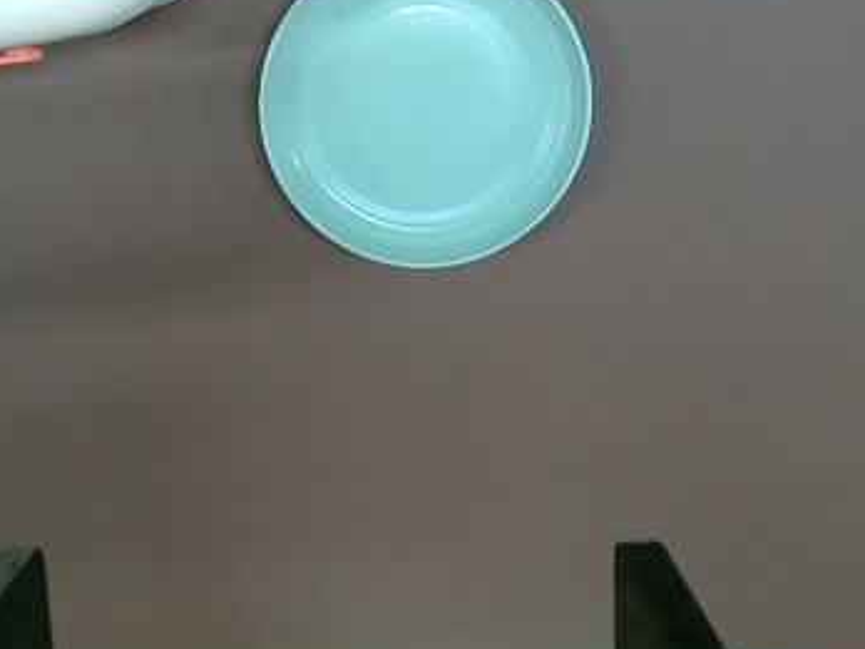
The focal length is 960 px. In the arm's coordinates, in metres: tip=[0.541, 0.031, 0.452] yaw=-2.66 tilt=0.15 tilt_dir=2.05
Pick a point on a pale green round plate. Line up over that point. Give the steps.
Pale green round plate: pixel (426, 103)
Where the gripper would land: (387, 93)
Offset right in the image ≈ 0.024 m
Offset up in the image ≈ -0.006 m
Image right, in the arm's axes = (cos(yaw), sin(yaw)) = (cos(-2.66), sin(-2.66)) = (-0.886, -0.463)
Image up, in the arm's axes = (-sin(yaw), cos(yaw)) = (0.463, -0.886)
Move = offset right · image right + offset up · image up = 0.024 · (-0.886, -0.463) + (-0.006) · (0.463, -0.886) = (-0.024, -0.006) m
New position = tip + move = (0.541, 0.031) + (-0.024, -0.006) = (0.517, 0.025) m
Distance to move = √((-0.024)² + (-0.006)²) = 0.025 m
Lined up before the move (within 0.02 m)? 0.025 ≥ 0.02, so no
